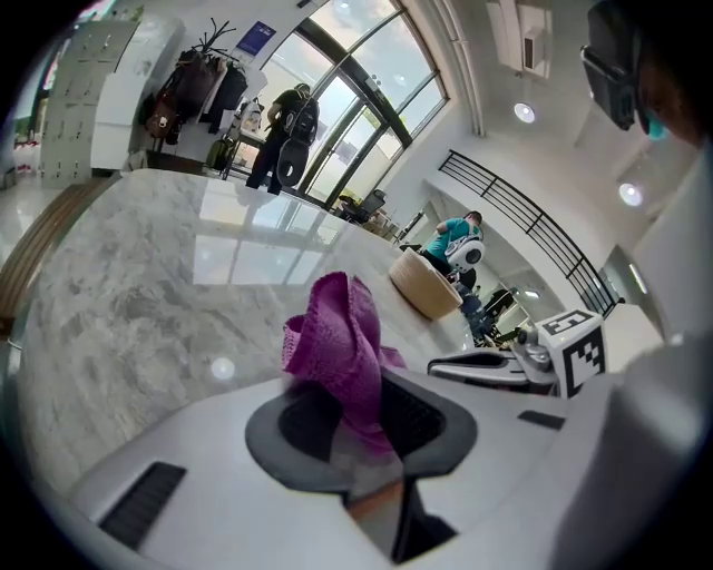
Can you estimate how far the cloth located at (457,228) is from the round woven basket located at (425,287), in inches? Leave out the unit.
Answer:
70.5
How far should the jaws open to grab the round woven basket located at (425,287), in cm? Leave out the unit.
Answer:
9.9
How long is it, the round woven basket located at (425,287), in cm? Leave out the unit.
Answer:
19.5
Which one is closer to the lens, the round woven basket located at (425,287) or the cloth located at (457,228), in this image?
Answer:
round woven basket
